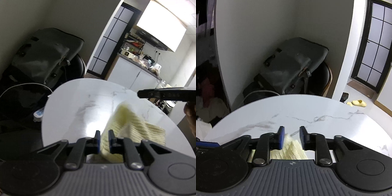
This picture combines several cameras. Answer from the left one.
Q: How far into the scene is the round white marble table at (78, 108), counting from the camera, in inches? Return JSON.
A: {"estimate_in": 10}
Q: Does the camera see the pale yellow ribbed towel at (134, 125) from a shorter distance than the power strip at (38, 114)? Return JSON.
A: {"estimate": true}
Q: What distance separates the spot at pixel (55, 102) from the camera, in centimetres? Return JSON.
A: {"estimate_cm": 23}
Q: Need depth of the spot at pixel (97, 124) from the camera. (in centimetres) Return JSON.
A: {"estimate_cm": 23}
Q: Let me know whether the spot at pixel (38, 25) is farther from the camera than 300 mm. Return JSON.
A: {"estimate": true}
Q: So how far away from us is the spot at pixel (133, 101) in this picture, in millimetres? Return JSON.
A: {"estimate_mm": 440}
